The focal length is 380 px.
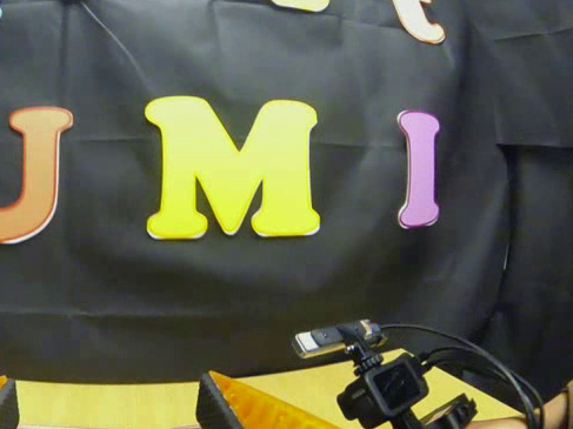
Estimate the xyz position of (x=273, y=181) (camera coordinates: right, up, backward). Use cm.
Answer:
(-2.3, 6.8, -69.8)

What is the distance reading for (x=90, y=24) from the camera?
1.855ft

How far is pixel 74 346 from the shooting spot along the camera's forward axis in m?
0.557

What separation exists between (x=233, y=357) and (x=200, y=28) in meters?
0.742

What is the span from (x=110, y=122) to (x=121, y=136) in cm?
3.7

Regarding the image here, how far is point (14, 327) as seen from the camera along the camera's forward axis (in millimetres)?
506

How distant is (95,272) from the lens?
1.879 ft

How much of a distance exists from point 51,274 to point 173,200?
0.266 meters

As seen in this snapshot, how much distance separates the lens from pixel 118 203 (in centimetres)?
58.7

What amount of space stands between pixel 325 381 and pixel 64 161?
2.334 feet

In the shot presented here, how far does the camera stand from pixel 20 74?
513 millimetres

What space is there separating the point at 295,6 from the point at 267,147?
39.3 cm

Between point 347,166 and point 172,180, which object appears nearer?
point 172,180

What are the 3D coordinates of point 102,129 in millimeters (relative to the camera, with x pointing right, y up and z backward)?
(-311, 175, -580)

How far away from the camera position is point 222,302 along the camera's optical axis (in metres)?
0.669

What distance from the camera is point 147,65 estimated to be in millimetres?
610

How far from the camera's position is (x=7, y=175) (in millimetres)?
506

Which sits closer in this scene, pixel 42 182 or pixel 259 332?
pixel 42 182

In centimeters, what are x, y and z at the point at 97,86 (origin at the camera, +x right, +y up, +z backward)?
(-32.2, 27.3, -57.6)

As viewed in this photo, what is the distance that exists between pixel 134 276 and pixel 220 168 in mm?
267
